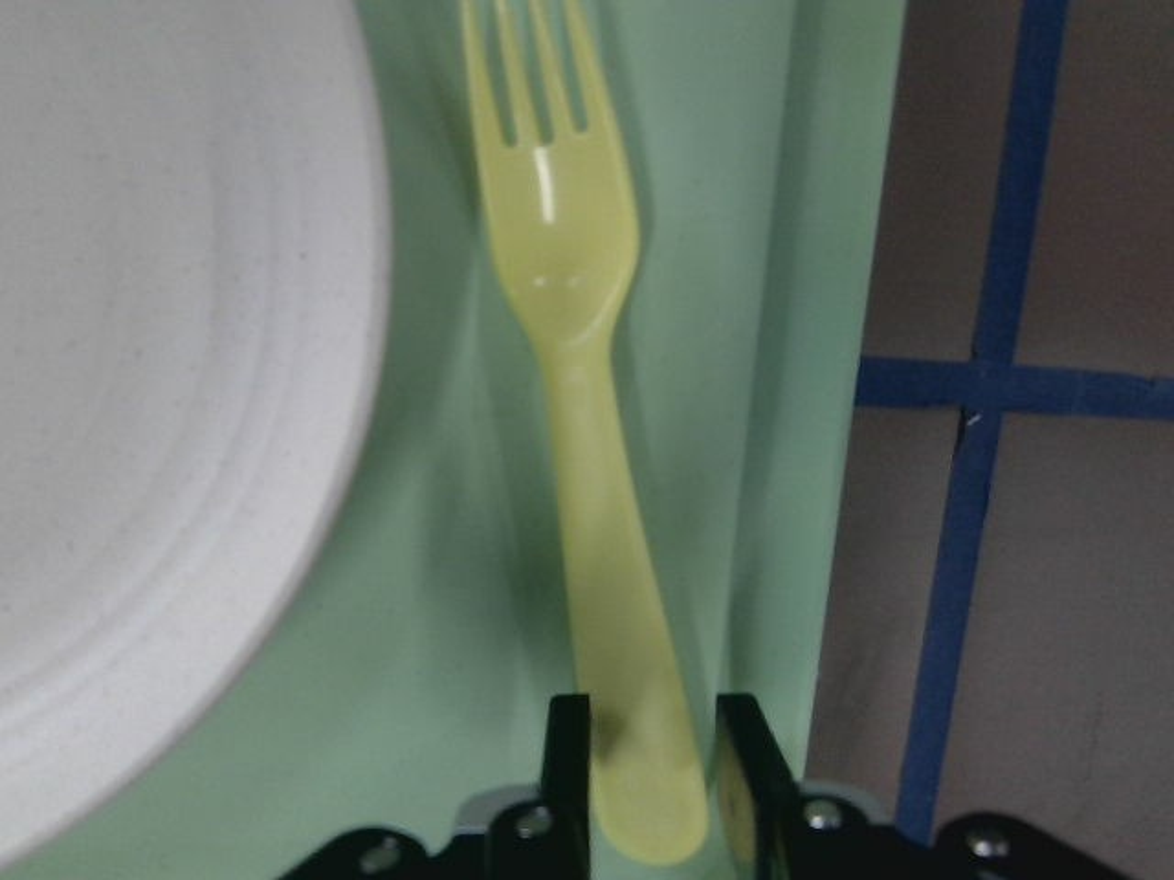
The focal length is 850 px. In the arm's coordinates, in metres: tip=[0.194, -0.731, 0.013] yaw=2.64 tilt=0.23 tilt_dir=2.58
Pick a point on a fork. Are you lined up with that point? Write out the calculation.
Fork: at (556, 178)
Where the gripper would land: (654, 749)
Gap right in the image ≈ -0.015 m
Gap up in the image ≈ 0.105 m
Image right, in the arm's axes = (cos(yaw), sin(yaw)) = (cos(2.64), sin(2.64)) = (-0.877, 0.481)
Image up, in the arm's axes = (-sin(yaw), cos(yaw)) = (-0.481, -0.877)
Move = gap right × image right + gap up × image up = -0.015 × (-0.877, 0.481) + 0.105 × (-0.481, -0.877) = (-0.037, -0.099) m
Target = tip + move = (0.194, -0.731) + (-0.037, -0.099) = (0.157, -0.830) m
Distance to move = √((-0.037)² + (-0.099)²) = 0.106 m
Lined up (within 0.02 m)? 0.106 ≥ 0.02, so no
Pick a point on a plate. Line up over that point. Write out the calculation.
Plate: at (197, 237)
Where the gripper would land: (654, 749)
Gap right in the image ≈ -0.074 m
Gap up in the image ≈ 0.095 m
Image right, in the arm's axes = (cos(yaw), sin(yaw)) = (cos(2.64), sin(2.64)) = (-0.877, 0.481)
Image up, in the arm's axes = (-sin(yaw), cos(yaw)) = (-0.481, -0.877)
Move = gap right × image right + gap up × image up = -0.074 × (-0.877, 0.481) + 0.095 × (-0.481, -0.877) = (0.019, -0.119) m
Target = tip + move = (0.194, -0.731) + (0.019, -0.119) = (0.213, -0.850) m
Distance to move = √(0.019² + (-0.119)²) = 0.121 m
Already lined up (within 0.02 m)? 0.121 ≥ 0.02, so no
